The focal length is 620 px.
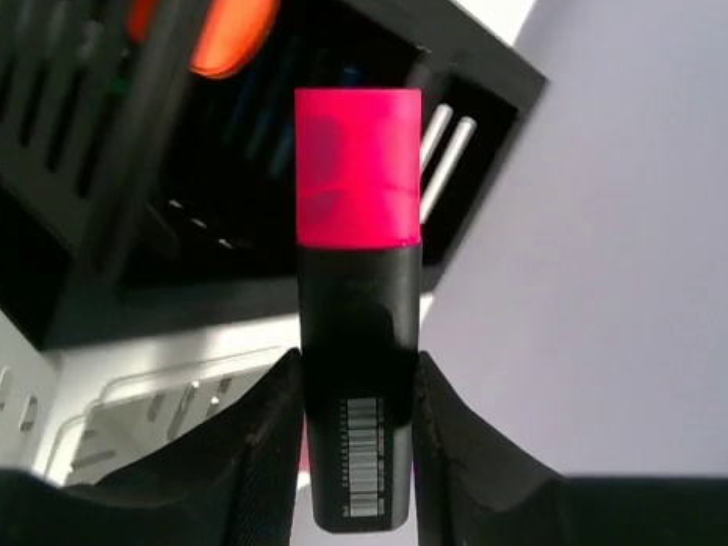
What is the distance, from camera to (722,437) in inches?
18.18

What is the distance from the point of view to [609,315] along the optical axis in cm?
50.4

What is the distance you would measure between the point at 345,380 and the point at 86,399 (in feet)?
0.210

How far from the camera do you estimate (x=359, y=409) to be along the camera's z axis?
13.7 cm

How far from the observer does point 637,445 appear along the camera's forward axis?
498 mm

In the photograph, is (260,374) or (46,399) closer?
(46,399)

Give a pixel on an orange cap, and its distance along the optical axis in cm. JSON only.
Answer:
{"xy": [234, 8], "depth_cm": 12.2}

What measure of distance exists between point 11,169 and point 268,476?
108 millimetres

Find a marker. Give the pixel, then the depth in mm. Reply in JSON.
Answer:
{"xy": [356, 352], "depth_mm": 133}

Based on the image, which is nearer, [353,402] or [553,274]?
[353,402]

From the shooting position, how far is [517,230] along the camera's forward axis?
0.543 metres

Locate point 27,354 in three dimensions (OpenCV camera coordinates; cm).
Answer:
(-7.8, 1.9, 14.3)

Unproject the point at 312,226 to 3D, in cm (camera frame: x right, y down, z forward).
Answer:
(-1.1, -1.0, 12.7)

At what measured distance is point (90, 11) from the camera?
13.0 cm

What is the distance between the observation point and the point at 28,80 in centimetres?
14.4

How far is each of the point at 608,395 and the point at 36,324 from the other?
476 millimetres

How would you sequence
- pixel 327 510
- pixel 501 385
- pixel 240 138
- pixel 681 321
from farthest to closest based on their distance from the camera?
pixel 501 385
pixel 681 321
pixel 240 138
pixel 327 510

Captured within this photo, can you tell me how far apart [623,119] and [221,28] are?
0.442 metres

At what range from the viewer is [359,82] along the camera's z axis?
18.3cm
